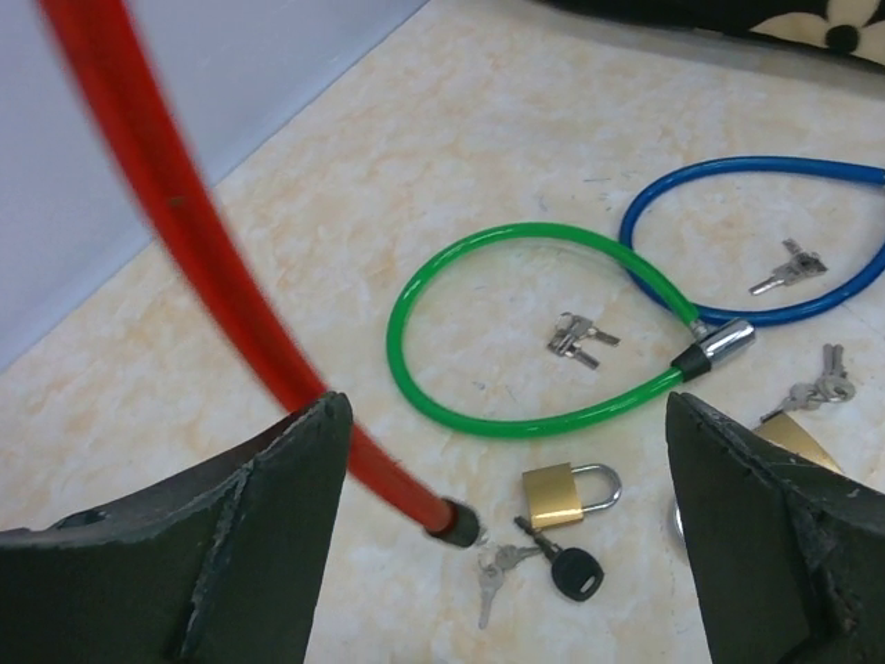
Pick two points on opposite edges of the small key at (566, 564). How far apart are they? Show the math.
Real size ≈ 6.3 cm
Edge pixels: (518, 515), (595, 593)
Size in the image = √((595 − 518)² + (593 − 515)²) = 110 px
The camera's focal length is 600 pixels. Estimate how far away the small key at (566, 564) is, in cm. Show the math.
Distance from the camera = focal length × real size / size in the image = 600 × 6.3 / 110 = 34.4 cm
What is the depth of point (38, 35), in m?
0.487
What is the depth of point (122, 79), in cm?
9.6
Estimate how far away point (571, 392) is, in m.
0.415
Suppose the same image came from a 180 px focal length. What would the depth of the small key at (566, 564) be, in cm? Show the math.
Distance from the camera = focal length × real size / size in the image = 180 × 6.3 / 110 = 10.3 cm
